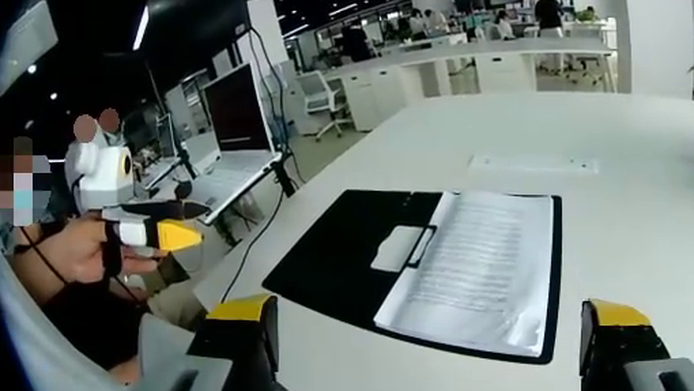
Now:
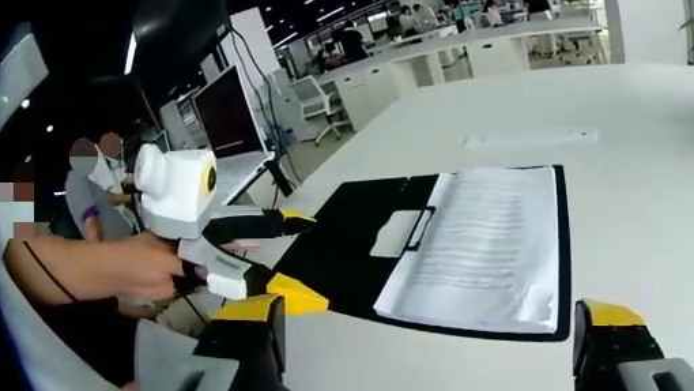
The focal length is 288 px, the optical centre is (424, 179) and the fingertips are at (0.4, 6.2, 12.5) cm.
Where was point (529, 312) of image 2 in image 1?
[518, 336]
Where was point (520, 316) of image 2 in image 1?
[509, 339]
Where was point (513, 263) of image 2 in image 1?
[507, 289]
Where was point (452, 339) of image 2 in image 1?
[446, 355]
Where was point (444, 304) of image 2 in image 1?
[440, 322]
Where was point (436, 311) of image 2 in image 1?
[432, 328]
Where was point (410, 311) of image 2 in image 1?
[408, 325]
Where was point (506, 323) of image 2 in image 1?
[497, 344]
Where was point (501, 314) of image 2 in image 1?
[492, 335]
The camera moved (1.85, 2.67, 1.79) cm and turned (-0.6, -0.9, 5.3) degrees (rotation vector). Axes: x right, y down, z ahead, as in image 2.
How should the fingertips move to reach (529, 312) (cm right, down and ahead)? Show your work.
Same point in image 1: (518, 336)
Lens distortion: too large to triangulate
Depth by eye ≈ 25.5 cm
Right of the camera ≈ 10.6 cm
Down from the camera ≈ 13.5 cm
From the fingertips = (right, down, depth) - fingertips = (10.6, 13.5, 25.5) - (0.4, 6.2, 12.5) = (10.2, 7.3, 13.0) cm
Between the fingers? no
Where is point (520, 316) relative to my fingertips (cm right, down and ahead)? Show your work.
Same point in image 1: (509, 339)
Lens distortion: too large to triangulate
Depth by eye ≈ 25.6 cm
Right of the camera ≈ 9.7 cm
Down from the camera ≈ 13.9 cm
From the fingertips = (right, down, depth) - fingertips = (9.7, 13.9, 25.6) - (0.4, 6.2, 12.5) = (9.3, 7.7, 13.1) cm
Between the fingers? no
